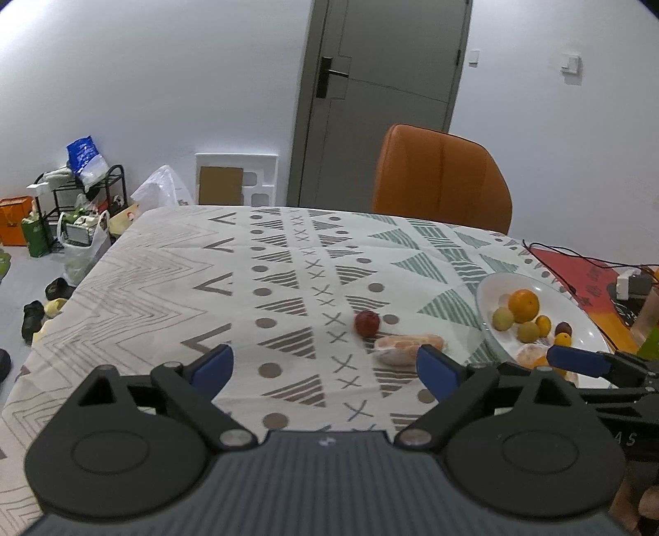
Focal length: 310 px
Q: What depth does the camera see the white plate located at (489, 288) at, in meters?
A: 0.326 meters.
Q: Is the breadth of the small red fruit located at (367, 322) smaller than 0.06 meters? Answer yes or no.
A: Yes.
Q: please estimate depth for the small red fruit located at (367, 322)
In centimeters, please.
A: 27.3 centimeters.
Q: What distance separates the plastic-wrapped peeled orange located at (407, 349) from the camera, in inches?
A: 9.8 inches.
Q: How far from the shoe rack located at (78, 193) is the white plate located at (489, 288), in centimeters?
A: 198.0 centimeters.
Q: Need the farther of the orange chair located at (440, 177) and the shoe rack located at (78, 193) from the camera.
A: The shoe rack.
